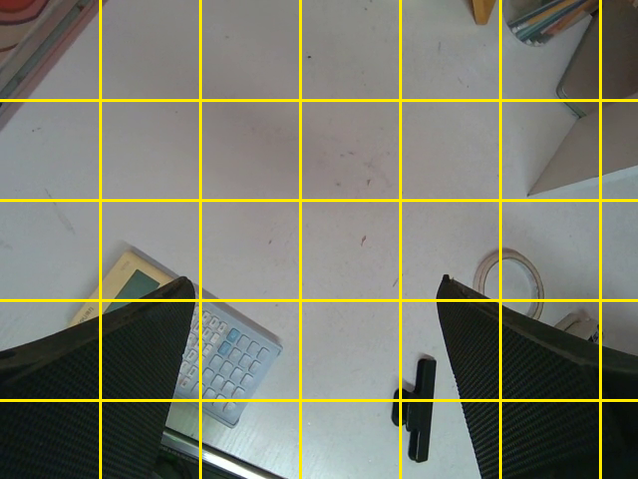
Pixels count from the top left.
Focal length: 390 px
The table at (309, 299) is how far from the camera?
38.3 cm
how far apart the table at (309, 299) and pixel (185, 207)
14.6 cm
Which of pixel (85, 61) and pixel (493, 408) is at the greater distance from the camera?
Pixel (85, 61)
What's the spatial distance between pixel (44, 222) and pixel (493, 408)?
36.0 cm
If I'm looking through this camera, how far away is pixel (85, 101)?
34.6 cm
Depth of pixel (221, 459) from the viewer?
34.1 cm
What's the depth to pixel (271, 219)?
38.2 cm
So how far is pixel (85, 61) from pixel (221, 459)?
37.5 cm
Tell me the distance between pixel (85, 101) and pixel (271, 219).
19.6 cm
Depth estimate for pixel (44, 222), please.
32.5 cm
